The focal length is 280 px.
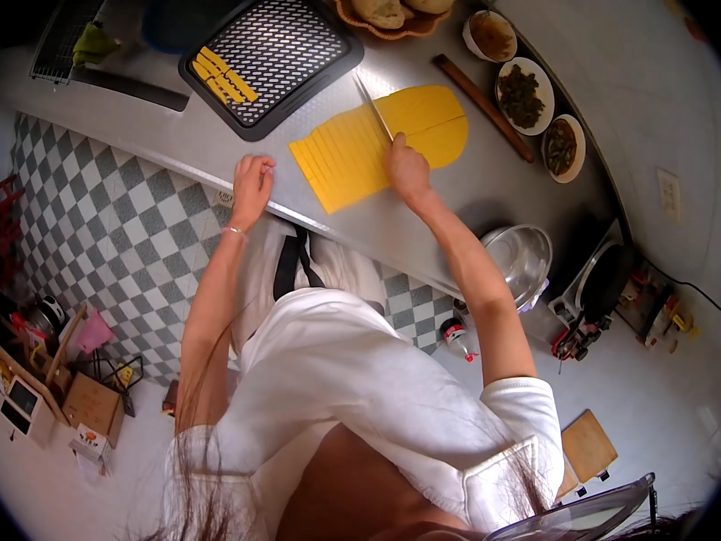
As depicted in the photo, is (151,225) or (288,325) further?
(151,225)

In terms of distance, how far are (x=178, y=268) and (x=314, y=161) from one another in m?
1.258

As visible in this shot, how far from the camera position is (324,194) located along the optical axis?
0.501 metres

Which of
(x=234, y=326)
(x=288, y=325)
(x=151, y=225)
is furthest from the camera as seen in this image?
(x=151, y=225)

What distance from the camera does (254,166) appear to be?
16.34 inches

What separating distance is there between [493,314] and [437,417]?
0.176 meters

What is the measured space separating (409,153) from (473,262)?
0.666 ft

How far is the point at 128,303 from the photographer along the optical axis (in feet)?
4.499

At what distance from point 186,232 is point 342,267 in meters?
1.104

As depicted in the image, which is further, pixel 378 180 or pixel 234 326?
pixel 378 180

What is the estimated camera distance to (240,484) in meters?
0.144

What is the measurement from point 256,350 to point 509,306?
34.1 centimetres

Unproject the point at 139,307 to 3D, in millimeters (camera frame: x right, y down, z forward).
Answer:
(-1428, 237, 1369)

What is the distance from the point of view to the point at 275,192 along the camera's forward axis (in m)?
0.488

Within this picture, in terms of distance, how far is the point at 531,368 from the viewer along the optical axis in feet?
0.853

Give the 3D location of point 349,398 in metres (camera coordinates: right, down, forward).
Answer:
(-0.009, 0.109, 0.220)

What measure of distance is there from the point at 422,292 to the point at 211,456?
1.603 m

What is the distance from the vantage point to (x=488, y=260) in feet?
1.174

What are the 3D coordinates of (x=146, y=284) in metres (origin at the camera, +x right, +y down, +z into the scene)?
(-1.288, 0.086, 1.312)

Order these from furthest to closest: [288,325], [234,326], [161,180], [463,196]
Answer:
[161,180] > [463,196] > [234,326] > [288,325]

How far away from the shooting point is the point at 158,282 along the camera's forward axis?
4.332 ft

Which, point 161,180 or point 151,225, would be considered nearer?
point 161,180

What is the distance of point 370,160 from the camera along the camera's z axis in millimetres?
476
